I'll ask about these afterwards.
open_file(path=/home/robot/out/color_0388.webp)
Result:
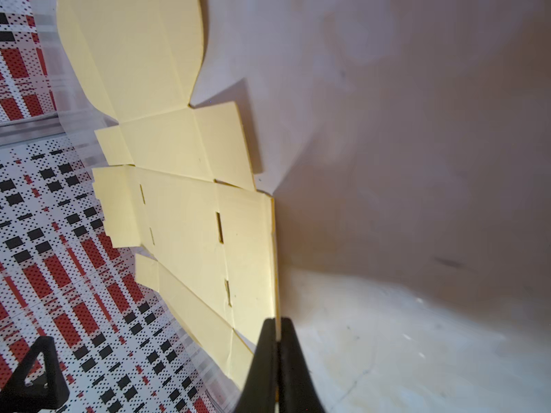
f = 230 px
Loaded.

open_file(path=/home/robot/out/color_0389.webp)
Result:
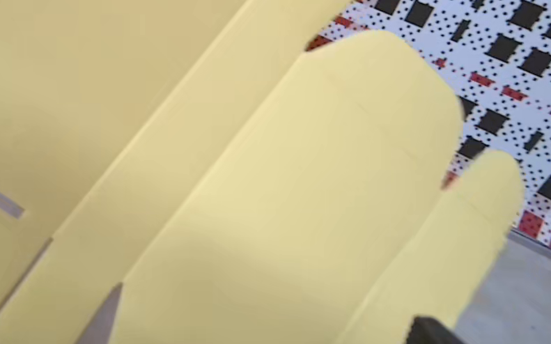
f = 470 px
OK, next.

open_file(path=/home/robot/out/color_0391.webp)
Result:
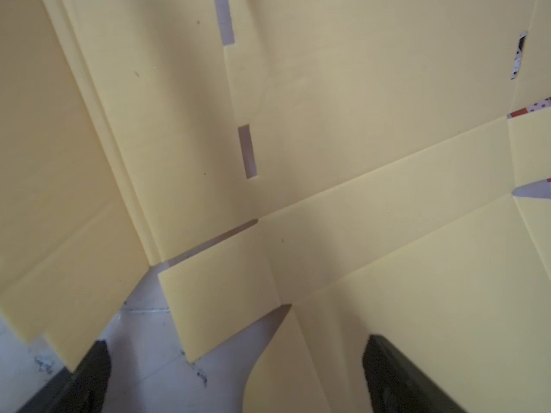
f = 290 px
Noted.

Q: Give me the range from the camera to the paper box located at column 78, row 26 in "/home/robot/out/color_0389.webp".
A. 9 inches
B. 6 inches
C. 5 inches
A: B
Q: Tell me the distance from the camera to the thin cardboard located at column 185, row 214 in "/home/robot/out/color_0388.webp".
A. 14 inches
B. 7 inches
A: B
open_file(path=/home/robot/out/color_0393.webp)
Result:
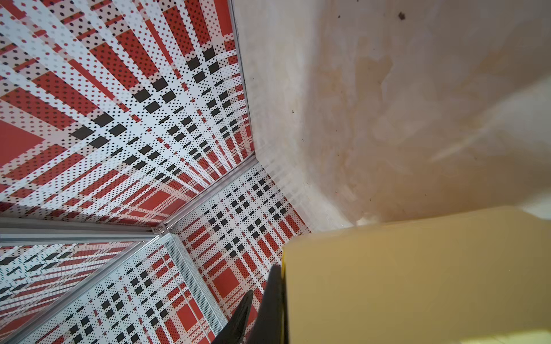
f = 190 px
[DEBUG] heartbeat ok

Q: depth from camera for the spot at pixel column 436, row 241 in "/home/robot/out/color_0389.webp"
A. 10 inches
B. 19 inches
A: A
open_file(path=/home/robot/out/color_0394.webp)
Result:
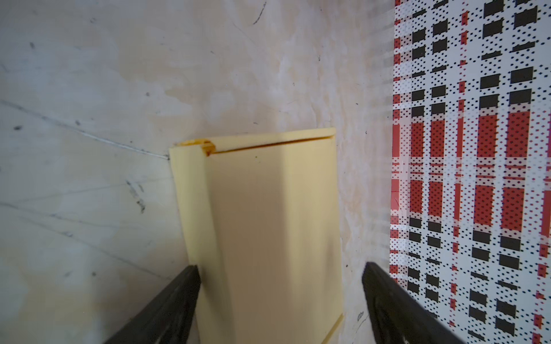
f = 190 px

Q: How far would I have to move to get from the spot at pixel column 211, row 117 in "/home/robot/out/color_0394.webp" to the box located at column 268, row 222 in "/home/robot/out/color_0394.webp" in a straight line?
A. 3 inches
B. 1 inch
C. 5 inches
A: A
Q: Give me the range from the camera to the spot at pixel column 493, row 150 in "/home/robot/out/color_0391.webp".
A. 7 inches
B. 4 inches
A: A
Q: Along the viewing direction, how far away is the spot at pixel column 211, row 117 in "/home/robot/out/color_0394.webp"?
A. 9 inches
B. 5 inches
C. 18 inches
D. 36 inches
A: B
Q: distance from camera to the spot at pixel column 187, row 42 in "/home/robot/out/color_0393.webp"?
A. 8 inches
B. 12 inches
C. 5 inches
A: B
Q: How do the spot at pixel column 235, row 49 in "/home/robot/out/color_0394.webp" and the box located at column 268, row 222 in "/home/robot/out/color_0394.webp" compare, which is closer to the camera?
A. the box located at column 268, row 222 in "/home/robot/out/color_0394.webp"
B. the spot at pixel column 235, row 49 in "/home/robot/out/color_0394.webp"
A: A
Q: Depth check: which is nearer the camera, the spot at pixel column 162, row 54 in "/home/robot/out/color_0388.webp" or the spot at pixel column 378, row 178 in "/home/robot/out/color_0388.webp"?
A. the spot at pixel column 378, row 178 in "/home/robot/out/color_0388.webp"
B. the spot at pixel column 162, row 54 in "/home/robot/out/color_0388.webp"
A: A
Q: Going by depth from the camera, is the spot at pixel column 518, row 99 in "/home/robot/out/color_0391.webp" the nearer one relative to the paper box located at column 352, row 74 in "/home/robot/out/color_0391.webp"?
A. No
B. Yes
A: A
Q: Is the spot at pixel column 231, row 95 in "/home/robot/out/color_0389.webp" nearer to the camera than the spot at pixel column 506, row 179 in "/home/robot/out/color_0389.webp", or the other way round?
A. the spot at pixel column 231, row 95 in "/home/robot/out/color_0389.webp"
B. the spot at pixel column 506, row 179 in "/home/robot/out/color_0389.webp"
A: A
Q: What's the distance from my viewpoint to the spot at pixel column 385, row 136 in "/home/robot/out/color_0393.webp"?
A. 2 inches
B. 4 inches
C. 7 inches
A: C
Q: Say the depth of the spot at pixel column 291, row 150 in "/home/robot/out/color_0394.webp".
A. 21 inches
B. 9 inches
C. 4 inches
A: C
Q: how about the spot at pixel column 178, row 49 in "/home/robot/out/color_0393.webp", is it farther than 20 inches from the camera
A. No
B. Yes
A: A
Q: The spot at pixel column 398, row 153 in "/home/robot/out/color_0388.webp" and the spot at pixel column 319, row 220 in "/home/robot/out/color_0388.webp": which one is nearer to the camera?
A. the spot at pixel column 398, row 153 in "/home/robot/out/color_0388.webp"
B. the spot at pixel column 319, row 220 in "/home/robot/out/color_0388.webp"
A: A
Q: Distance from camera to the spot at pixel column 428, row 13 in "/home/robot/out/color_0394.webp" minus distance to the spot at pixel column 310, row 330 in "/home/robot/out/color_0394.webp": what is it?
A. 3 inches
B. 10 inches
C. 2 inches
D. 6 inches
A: B
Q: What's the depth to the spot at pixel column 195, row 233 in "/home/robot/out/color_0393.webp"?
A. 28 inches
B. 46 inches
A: A
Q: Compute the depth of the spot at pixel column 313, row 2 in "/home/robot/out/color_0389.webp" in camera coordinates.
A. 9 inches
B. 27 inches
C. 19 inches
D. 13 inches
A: A
